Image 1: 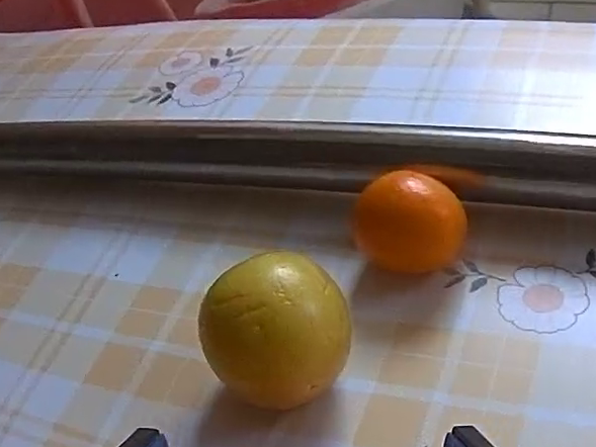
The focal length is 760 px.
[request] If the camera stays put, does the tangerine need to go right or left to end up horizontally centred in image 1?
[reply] left
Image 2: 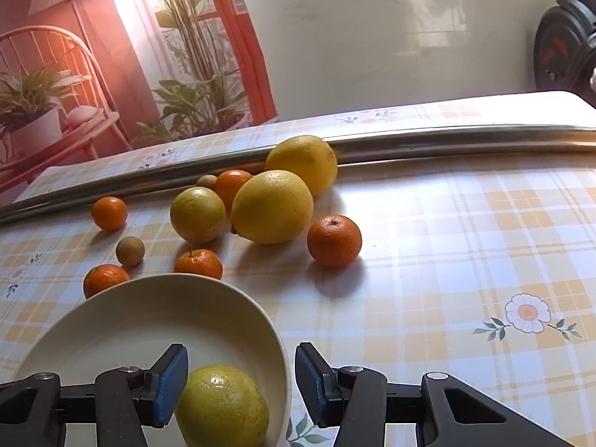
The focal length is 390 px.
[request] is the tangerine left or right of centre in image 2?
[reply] left
